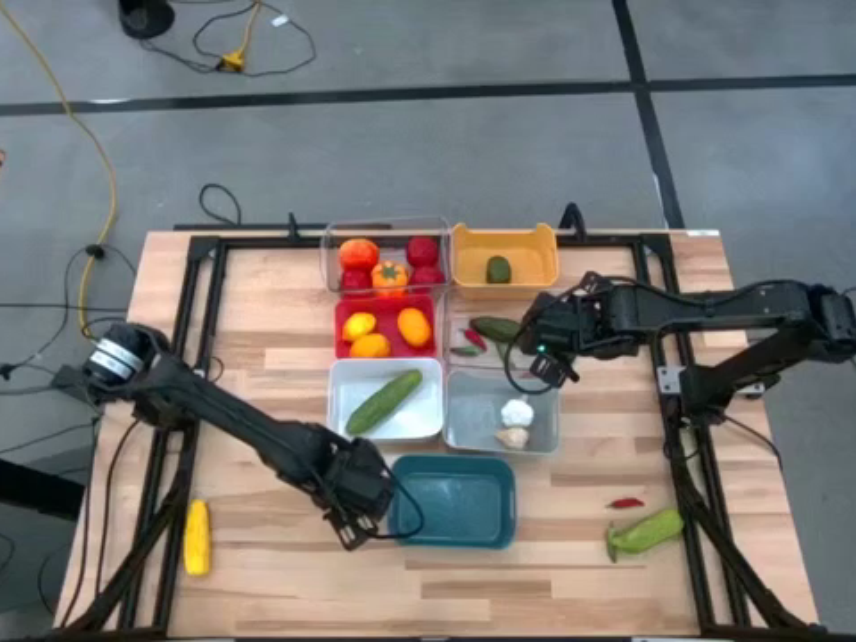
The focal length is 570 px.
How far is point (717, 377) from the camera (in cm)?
86.7
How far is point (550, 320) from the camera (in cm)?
73.0
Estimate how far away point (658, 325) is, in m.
0.671
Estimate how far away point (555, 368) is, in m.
0.859
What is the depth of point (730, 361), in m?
0.844
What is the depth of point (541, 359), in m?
0.860
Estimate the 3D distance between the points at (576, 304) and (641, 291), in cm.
8.5
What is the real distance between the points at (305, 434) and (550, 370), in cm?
37.9
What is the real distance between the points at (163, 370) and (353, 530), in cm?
35.3
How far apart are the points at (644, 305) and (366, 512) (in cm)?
43.1
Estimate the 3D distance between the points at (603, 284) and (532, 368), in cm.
16.4
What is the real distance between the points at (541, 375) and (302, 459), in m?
0.377
